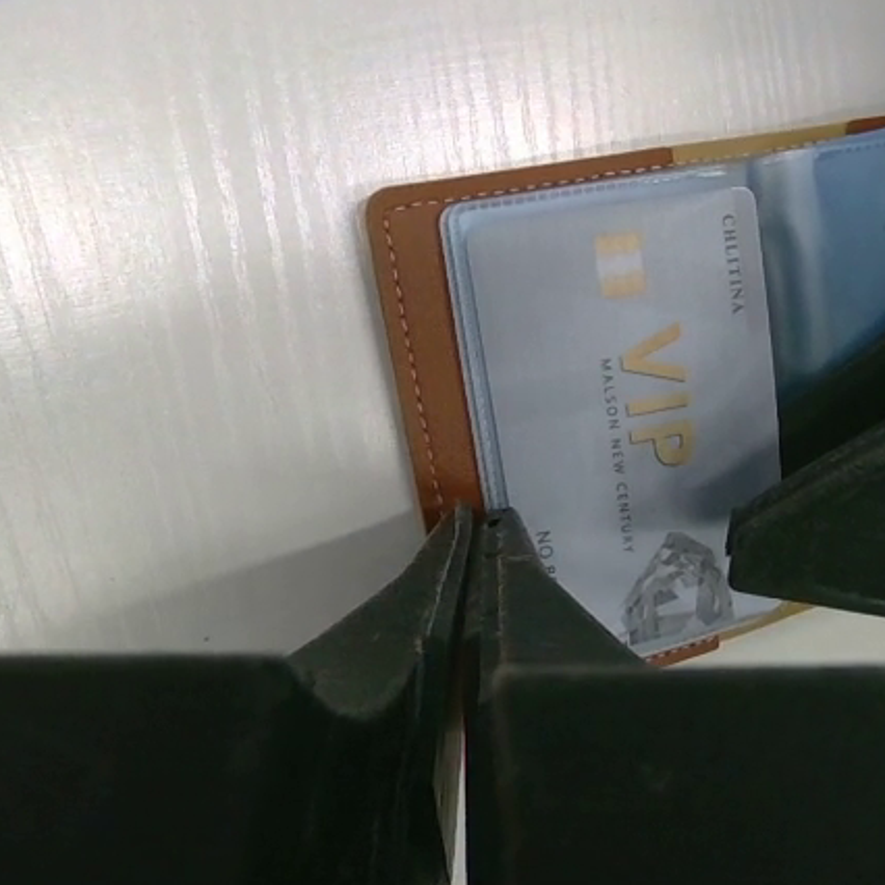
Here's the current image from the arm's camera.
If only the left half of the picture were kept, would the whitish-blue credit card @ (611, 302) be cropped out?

yes

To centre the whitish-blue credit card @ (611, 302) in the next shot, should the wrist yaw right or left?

right

